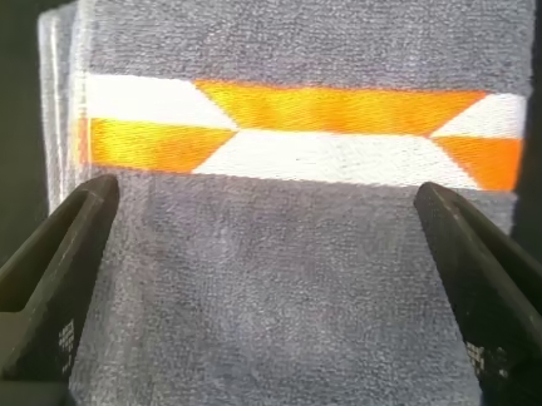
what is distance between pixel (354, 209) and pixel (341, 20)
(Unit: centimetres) 6.8 cm
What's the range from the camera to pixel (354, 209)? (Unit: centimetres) 14.8 cm
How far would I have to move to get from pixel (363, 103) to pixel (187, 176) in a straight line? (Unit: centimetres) 6.8 cm
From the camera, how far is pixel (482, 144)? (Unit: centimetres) 15.0 cm
